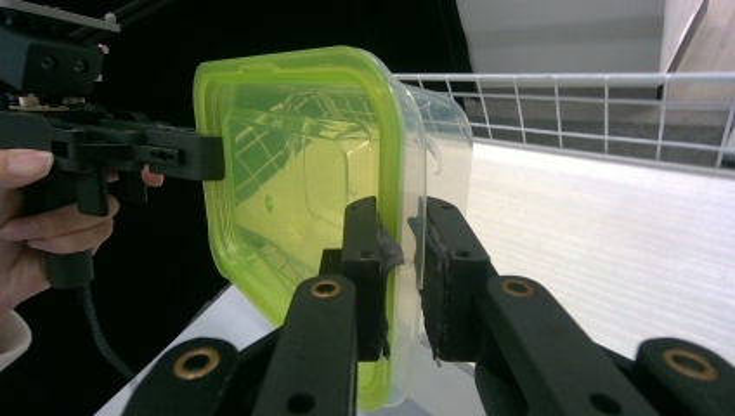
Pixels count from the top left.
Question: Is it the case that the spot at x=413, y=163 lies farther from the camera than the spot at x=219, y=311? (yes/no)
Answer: no

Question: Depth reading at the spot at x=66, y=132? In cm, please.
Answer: 17.8 centimeters

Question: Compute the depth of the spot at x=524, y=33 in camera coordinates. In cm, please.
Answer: 160.4 centimeters

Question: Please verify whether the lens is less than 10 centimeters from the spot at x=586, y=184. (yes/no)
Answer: no

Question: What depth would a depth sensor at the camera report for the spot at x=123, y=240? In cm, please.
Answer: 103.6 centimeters

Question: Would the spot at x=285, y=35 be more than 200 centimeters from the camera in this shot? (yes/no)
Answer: no

